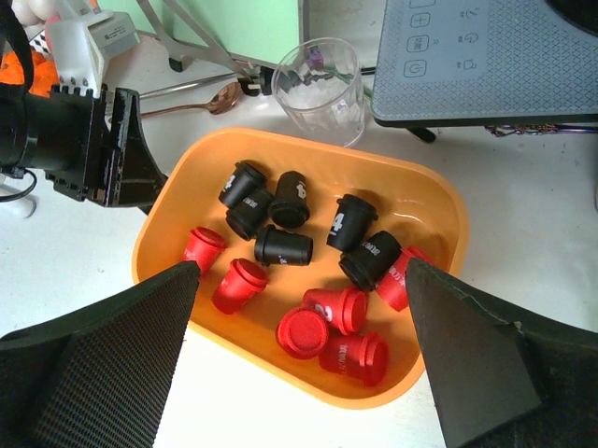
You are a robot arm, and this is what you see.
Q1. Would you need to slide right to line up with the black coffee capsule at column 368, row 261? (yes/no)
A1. Yes.

